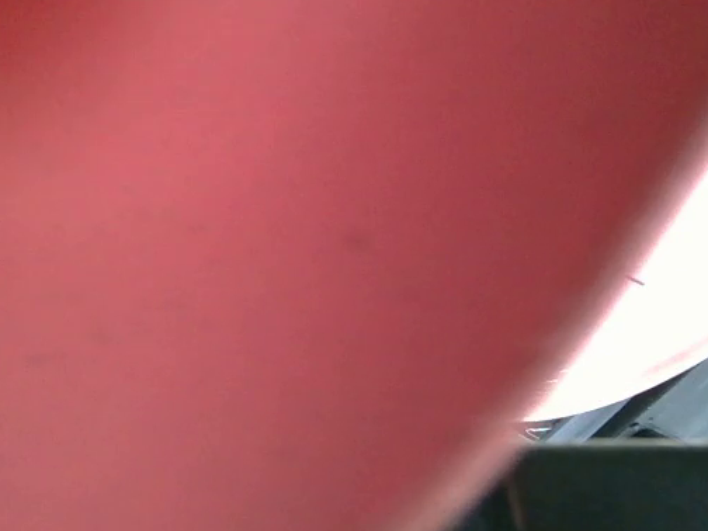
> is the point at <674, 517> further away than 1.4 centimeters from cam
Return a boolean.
True
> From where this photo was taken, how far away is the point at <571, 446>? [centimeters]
Looks like 3.4 centimeters.
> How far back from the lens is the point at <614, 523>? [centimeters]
Somewhere near 3.0 centimeters.
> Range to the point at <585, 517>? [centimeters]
Approximately 3.2 centimeters.
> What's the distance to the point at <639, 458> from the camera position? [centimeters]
Roughly 3.2 centimeters.
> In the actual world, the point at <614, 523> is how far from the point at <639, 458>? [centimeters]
Around 0.4 centimeters, point to point.
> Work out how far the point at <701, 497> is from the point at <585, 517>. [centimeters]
Around 0.7 centimeters.
